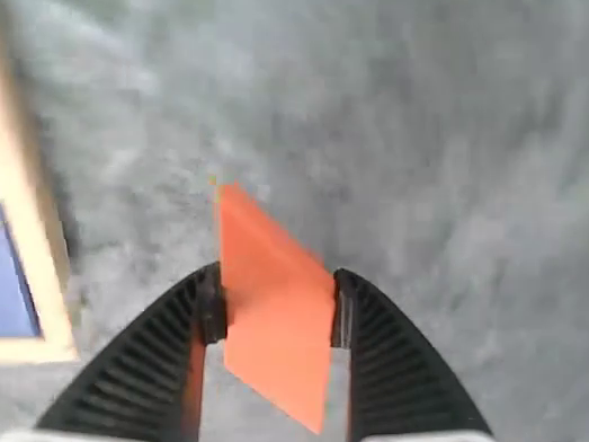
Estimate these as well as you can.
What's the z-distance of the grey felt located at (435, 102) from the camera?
around 13.7 cm
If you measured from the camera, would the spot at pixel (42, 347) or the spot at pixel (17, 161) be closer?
the spot at pixel (17, 161)
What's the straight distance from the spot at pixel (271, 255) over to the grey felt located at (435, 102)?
around 6.1 cm
